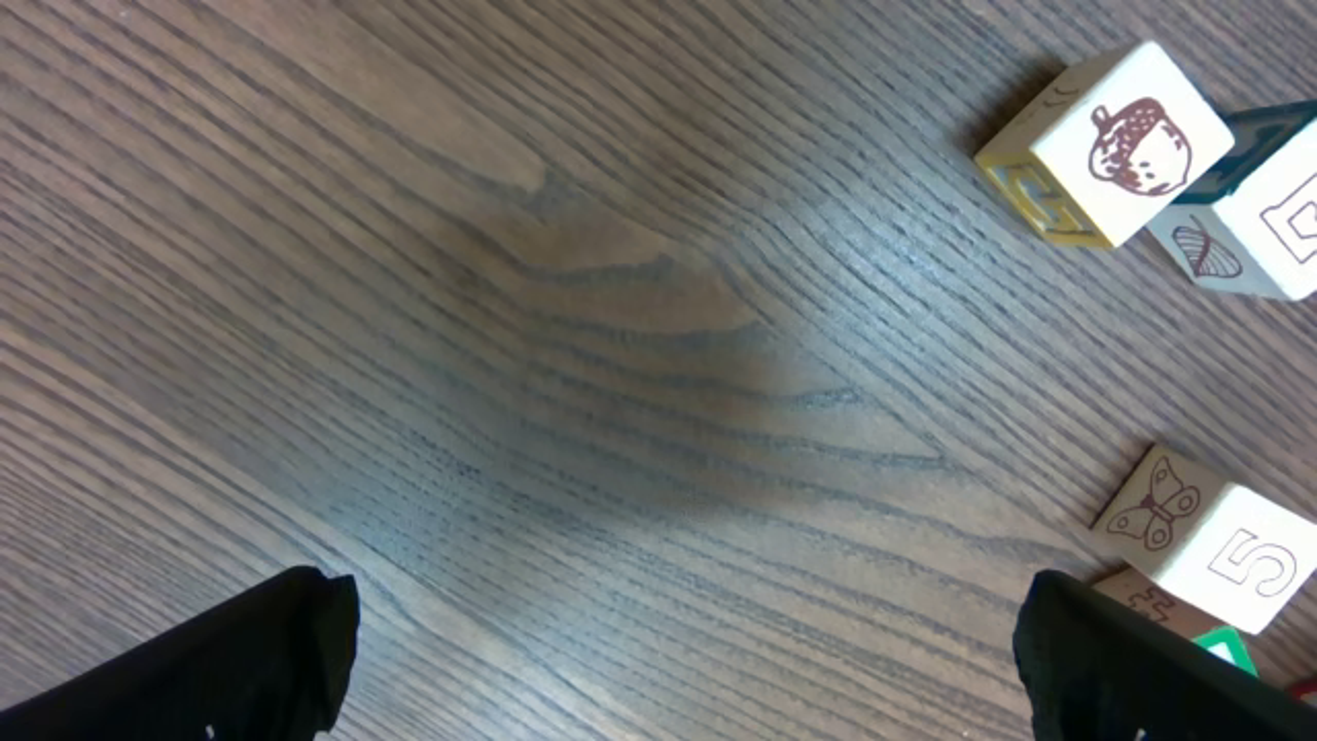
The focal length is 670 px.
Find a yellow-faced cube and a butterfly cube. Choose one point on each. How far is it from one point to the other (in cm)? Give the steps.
Yellow-faced cube: pixel (1118, 136), depth ~ 13.8 cm
Butterfly cube: pixel (1215, 542), depth ~ 15.8 cm
Gap across the image ~ 9.7 cm
Depth gap = 15.8 - 13.8 = 2.0 cm
Total distance = sqrt(gap across the image**2 + depth gap**2) = sqrt(9.7**2 + 2.0**2) = 9.9 cm
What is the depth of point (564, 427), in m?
0.187
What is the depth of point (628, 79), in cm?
16.7
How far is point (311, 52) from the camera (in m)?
0.167
